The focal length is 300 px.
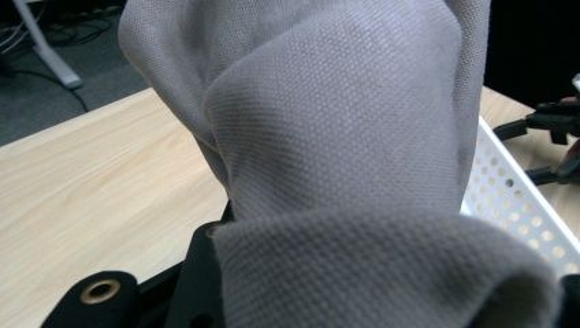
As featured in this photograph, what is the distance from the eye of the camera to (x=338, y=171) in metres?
0.055

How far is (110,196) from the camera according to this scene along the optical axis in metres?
0.294

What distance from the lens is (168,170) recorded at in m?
0.324

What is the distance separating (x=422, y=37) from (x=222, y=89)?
0.149ft

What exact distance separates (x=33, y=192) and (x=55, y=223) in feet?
0.159

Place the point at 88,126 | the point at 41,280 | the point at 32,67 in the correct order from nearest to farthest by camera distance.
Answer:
the point at 41,280 < the point at 88,126 < the point at 32,67

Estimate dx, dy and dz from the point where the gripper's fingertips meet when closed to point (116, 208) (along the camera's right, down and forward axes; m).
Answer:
(-0.178, 0.035, 0.173)

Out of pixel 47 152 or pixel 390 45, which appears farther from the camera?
pixel 47 152

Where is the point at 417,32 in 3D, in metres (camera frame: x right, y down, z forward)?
(0.028, -0.029, 0.064)

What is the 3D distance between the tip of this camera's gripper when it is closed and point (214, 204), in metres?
0.210

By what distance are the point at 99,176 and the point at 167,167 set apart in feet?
0.221

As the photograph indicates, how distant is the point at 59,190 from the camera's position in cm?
29.1

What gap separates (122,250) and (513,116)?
564 millimetres

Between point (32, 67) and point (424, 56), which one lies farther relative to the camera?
point (32, 67)

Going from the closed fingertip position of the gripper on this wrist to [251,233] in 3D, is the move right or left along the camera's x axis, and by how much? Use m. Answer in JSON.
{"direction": "left", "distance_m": 0.017}

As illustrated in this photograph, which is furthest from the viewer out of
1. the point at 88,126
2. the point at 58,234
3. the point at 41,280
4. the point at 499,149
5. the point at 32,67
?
the point at 32,67

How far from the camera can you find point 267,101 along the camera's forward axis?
60 millimetres

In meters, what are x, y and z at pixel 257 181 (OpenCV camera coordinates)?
(-0.007, 0.004, 0.062)

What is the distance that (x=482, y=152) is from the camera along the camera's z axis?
1.041 ft

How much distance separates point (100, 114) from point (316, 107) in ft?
1.302

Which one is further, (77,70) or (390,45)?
(77,70)

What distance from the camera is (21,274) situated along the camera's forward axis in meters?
0.238

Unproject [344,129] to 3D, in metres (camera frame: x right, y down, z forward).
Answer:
(0.010, -0.007, 0.057)

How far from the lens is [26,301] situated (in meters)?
0.226

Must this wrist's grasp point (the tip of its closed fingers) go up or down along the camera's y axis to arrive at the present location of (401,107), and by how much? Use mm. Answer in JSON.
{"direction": "up", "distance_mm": 19}

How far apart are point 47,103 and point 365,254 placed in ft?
5.435

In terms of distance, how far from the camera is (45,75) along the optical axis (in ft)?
4.591
